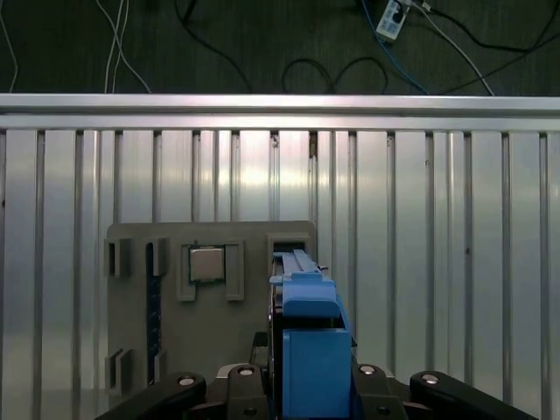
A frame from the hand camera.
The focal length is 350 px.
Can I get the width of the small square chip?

The small square chip: about 3.2 centimetres.

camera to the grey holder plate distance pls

It's roughly 34.0 centimetres from the lens.

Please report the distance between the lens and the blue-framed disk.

I'd estimate 10.8 centimetres.

